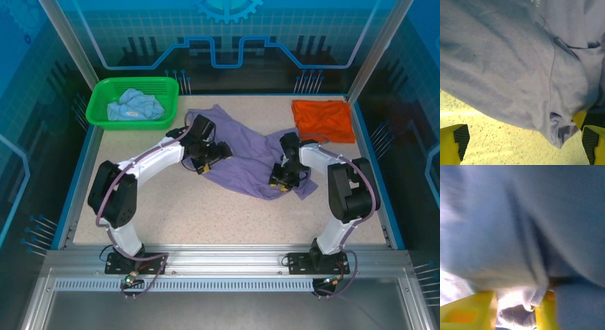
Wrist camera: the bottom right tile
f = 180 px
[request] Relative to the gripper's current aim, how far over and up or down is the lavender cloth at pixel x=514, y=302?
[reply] left by 0 mm, then down by 1 mm
